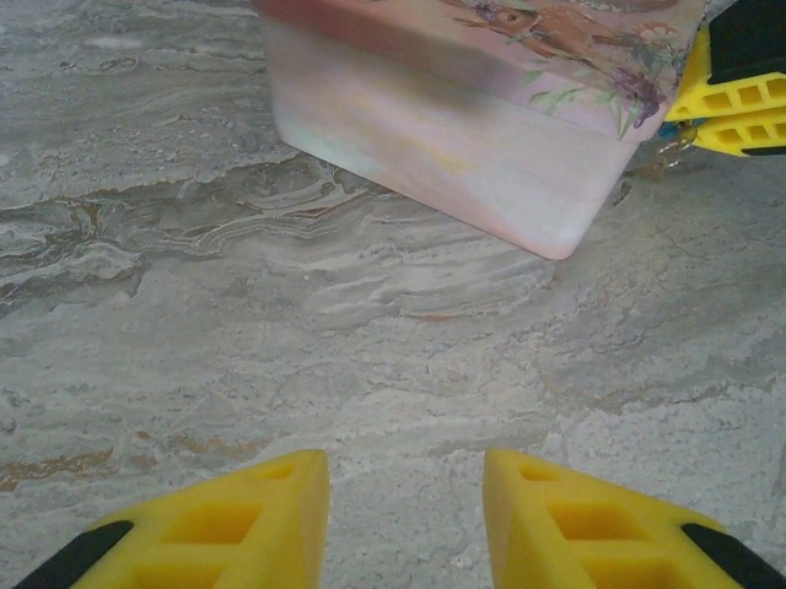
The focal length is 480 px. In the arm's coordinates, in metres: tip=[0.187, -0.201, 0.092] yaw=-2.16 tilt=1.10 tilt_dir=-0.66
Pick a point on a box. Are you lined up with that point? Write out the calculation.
Box: at (500, 113)
Where the gripper would land if lowered straight down: (368, 542)
Error right in the image ≈ 0.039 m
Error up in the image ≈ 0.136 m
Image right, in the arm's axes = (cos(yaw), sin(yaw)) = (cos(-2.16), sin(-2.16)) = (-0.556, -0.831)
Image up, in the arm's axes = (-sin(yaw), cos(yaw)) = (0.831, -0.556)
Move = error right × image right + error up × image up = 0.039 × (-0.556, -0.831) + 0.136 × (0.831, -0.556) = (0.091, -0.108) m
Target = tip + move = (0.187, -0.201) + (0.091, -0.108) = (0.278, -0.309) m
Distance to move = √(0.091² + (-0.108)²) = 0.141 m
Lined up (within 0.02 m)? 0.141 ≥ 0.02, so no
